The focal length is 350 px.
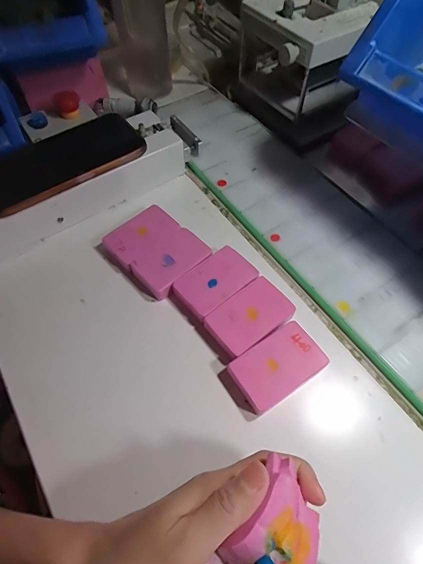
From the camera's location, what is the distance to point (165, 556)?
0.16 metres

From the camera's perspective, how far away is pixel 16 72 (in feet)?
1.22

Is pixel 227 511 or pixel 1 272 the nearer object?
pixel 227 511

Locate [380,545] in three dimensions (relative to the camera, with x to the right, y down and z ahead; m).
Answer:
(0.297, 0.462, 0.612)

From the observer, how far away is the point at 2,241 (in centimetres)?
33.8

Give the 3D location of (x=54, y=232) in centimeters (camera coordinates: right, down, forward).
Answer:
(-16.4, -5.2, 36.6)

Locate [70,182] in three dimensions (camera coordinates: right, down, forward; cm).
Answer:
(-13.5, -9.5, 33.4)

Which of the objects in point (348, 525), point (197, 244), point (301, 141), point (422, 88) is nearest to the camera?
point (422, 88)

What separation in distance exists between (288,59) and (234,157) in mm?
111

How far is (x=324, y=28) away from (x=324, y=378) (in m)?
0.57

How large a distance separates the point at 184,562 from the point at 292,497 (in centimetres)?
6.2

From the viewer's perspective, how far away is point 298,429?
0.71 m

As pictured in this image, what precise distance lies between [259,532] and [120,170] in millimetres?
326

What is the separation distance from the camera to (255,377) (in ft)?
0.90

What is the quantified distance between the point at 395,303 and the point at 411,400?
0.08 meters

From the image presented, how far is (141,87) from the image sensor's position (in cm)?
50.7

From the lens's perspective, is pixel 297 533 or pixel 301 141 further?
pixel 301 141

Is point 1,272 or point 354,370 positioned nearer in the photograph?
point 1,272

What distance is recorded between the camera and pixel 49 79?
408 mm

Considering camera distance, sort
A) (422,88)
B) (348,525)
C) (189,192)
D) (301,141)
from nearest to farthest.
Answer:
(422,88) < (189,192) < (301,141) < (348,525)

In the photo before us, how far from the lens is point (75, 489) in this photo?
0.814ft

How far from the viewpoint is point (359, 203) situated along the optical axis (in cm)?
40.0

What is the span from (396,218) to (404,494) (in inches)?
20.54
